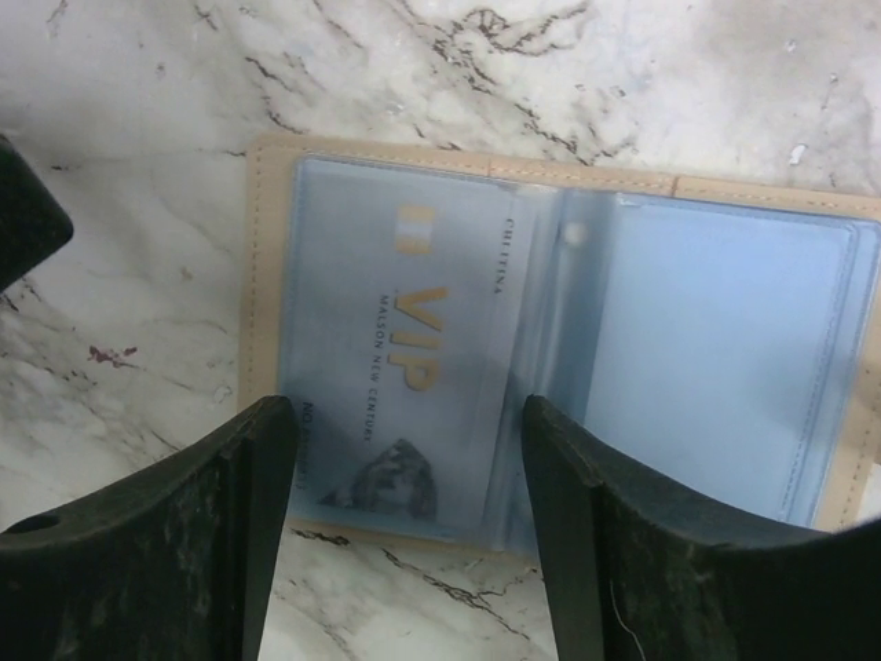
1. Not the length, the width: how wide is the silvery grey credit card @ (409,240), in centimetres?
Best guess: 5.9 cm.
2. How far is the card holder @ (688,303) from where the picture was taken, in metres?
That's 0.144 m.
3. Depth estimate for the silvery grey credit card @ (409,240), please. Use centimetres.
Looks like 14.9 cm.
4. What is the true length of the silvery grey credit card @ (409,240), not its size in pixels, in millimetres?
Roughly 96 mm.
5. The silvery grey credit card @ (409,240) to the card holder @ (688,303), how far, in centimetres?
They're about 7.0 cm apart.
